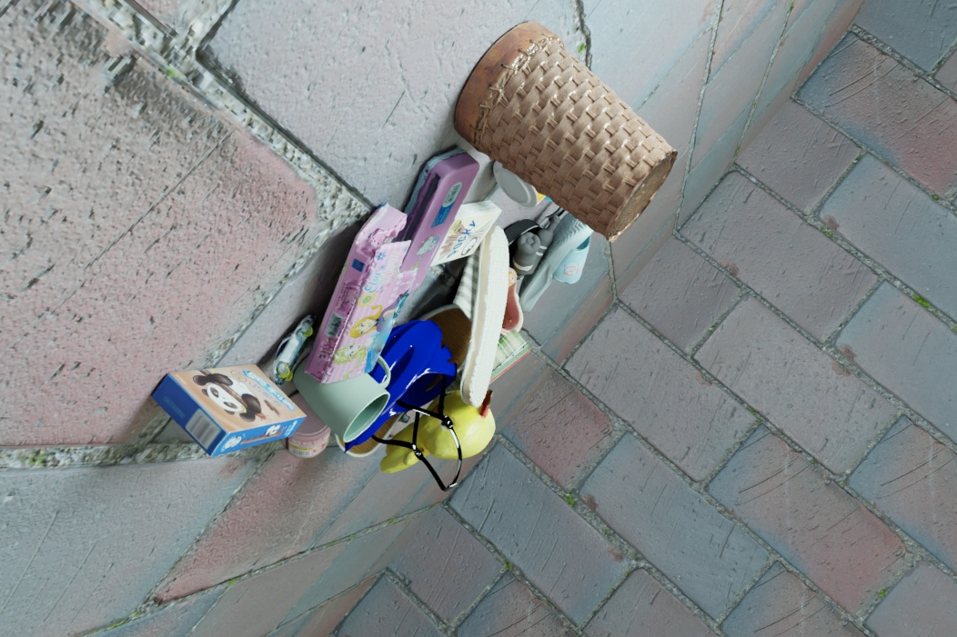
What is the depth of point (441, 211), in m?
0.983
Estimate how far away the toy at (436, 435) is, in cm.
127.2
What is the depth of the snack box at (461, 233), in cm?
112.9
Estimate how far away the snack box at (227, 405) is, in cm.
84.9
